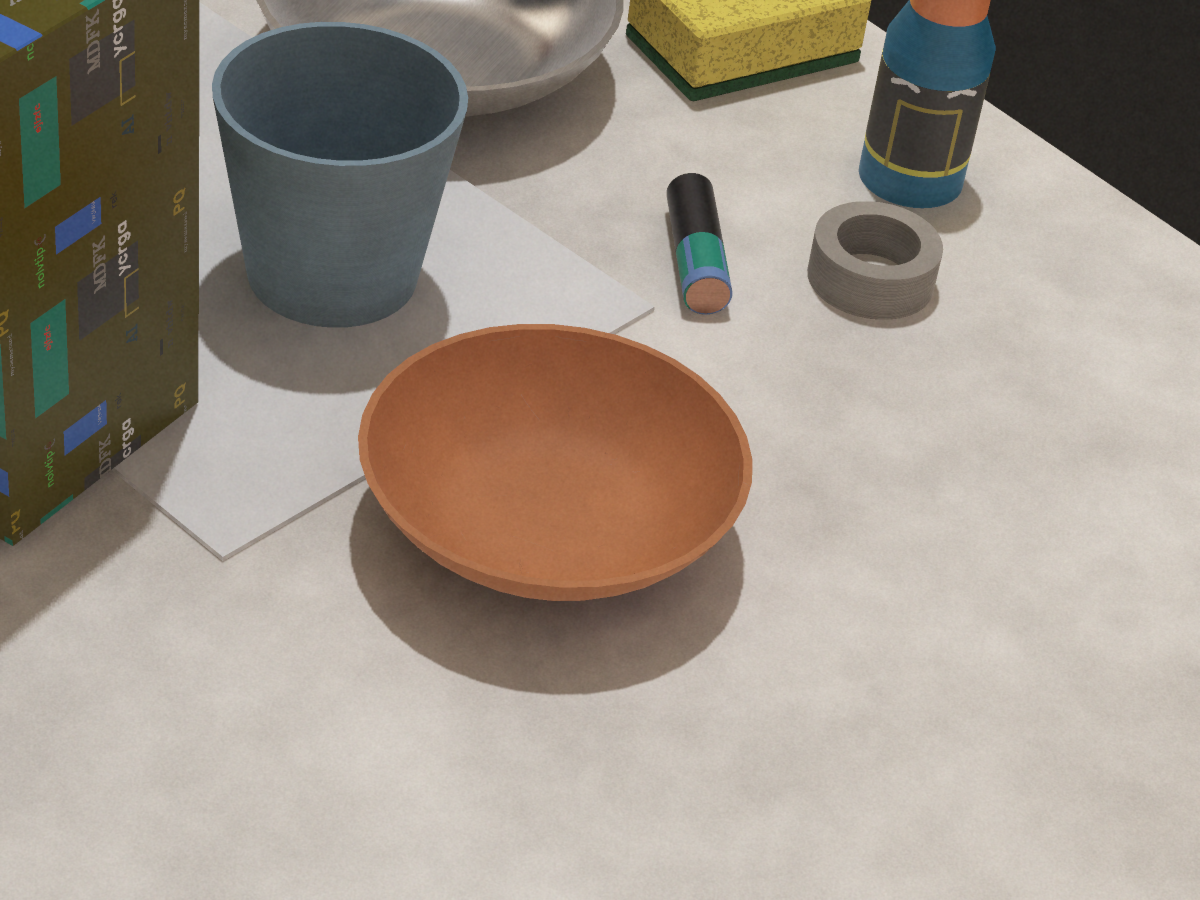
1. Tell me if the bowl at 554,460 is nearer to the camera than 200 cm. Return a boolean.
true
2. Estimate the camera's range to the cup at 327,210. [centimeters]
89.3
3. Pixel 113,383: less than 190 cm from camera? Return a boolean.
true
